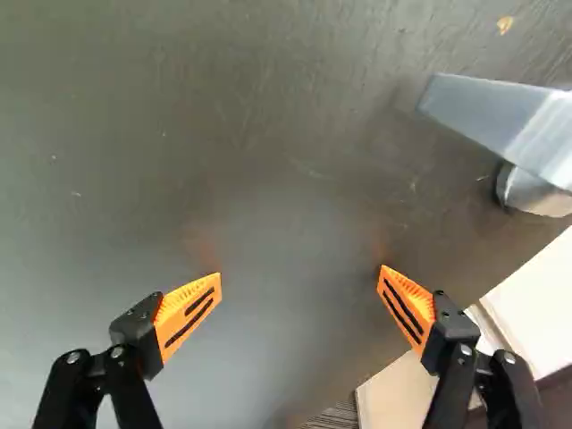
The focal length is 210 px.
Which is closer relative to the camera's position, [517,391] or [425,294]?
[517,391]

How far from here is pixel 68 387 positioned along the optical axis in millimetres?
83

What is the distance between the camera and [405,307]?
0.141 m

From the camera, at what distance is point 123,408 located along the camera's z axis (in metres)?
0.075

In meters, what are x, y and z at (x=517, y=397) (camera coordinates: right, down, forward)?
(0.091, 0.070, 0.081)

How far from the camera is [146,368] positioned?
0.094 m

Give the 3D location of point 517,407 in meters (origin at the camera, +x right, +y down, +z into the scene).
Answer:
(0.087, 0.072, 0.078)

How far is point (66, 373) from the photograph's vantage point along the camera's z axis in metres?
0.090

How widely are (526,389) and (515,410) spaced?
14 millimetres

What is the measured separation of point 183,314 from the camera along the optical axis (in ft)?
0.443

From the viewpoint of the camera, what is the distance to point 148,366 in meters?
0.095

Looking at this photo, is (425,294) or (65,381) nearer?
(65,381)

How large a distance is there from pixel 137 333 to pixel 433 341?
0.151 meters

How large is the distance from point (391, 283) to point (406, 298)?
2.3 cm

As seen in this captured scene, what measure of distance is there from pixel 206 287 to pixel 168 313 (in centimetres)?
3.9

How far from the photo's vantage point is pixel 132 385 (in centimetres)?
8.4
